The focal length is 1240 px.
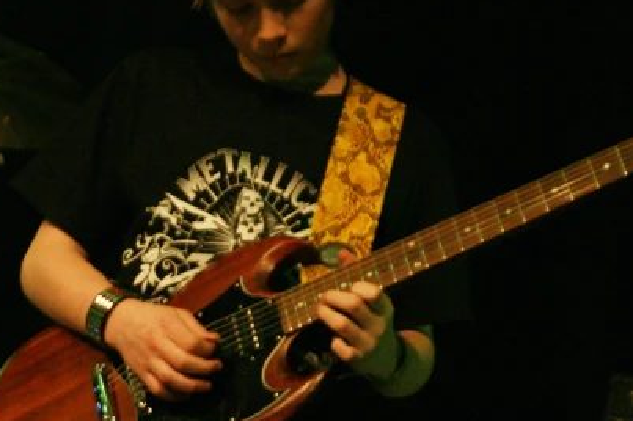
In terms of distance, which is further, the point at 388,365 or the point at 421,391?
the point at 421,391

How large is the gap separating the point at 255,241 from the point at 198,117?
0.87 feet

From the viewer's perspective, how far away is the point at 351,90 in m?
2.41

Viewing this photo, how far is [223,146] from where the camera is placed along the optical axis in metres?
2.28

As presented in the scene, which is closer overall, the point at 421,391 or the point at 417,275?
the point at 417,275

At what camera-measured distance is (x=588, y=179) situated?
208 cm

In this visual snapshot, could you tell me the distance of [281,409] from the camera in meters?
1.98

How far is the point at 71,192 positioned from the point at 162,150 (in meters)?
0.18

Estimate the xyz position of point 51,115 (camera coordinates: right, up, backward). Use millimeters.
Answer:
(-754, 271, -3602)

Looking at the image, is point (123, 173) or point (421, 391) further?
point (421, 391)

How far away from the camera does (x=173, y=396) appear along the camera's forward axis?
206 cm

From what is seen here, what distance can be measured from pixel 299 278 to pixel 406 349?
0.23 meters

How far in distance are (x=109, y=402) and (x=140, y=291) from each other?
209 millimetres

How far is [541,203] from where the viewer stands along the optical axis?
6.89 feet

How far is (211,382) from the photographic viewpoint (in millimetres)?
2078

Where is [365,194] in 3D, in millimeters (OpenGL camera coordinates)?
(90, 31, -2289)

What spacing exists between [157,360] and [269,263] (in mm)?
247

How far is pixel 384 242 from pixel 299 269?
213 mm

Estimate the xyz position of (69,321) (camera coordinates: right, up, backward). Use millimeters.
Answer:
(-434, -196, -2227)

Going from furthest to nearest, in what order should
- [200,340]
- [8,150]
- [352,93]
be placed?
[8,150] > [352,93] > [200,340]

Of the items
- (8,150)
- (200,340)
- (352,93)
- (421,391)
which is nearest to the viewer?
(200,340)

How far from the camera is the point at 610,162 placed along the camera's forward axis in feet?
6.81

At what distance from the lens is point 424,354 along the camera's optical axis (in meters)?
2.23
